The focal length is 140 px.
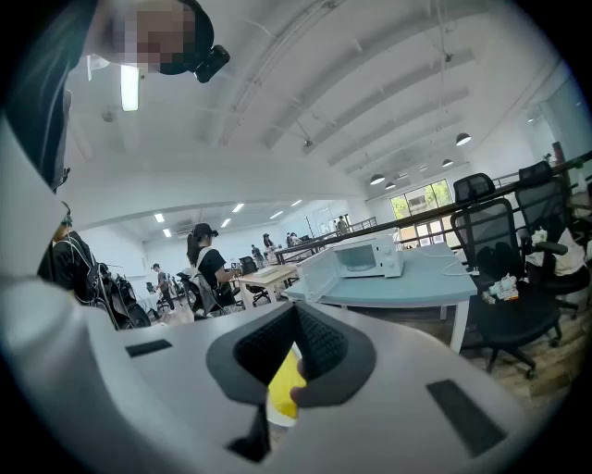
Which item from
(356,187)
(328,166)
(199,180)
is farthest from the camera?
(356,187)

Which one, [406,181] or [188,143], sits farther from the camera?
[406,181]

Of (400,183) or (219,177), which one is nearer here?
(219,177)

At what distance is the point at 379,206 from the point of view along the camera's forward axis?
234.31 inches

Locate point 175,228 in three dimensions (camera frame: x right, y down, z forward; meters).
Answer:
(-5.051, -0.246, 4.784)

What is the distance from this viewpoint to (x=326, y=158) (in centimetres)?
495.2

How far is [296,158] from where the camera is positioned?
4.092m

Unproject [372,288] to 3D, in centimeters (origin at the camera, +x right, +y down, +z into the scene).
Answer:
(42.2, 30.2, 69.5)

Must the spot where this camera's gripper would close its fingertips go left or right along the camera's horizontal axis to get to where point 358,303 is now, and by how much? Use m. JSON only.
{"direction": "right", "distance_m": 0.340}

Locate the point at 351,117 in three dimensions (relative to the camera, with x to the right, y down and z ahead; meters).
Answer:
(1.470, -3.091, 2.920)

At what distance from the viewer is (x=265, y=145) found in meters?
3.257

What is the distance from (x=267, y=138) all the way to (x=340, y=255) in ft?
11.429

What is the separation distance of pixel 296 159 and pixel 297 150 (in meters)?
0.299

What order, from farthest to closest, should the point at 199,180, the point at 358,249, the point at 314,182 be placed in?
the point at 314,182
the point at 199,180
the point at 358,249

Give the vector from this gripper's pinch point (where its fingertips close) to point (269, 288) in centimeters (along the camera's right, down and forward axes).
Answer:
(-32.2, 61.8, 154.5)

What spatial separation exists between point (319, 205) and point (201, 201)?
174.25 inches

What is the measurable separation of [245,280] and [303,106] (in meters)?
3.415

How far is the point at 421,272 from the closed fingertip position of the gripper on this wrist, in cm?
87.9

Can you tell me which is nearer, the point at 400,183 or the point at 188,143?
the point at 188,143

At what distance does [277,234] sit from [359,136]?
483.4 cm

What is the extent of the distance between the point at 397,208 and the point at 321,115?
5.229 metres

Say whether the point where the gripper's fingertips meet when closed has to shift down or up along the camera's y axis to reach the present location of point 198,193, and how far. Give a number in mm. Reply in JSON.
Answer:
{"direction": "up", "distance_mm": 745}

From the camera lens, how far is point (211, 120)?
6.035 ft

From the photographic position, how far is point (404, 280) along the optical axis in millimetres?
617

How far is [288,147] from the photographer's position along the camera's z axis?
12.101 ft

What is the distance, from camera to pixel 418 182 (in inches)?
195.94

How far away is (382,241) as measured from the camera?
0.719m
